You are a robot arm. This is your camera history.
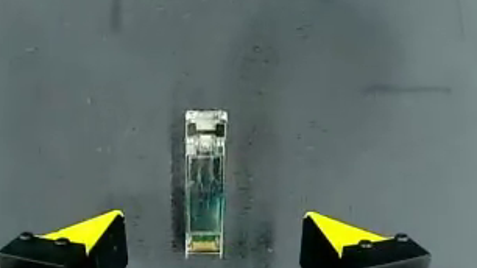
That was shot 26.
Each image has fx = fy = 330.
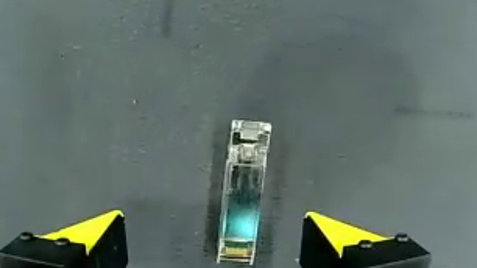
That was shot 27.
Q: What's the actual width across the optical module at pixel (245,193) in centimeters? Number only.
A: 1.5
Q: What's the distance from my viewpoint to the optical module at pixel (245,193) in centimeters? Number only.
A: 11.7
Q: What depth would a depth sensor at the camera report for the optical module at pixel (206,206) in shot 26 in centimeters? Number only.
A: 11.7
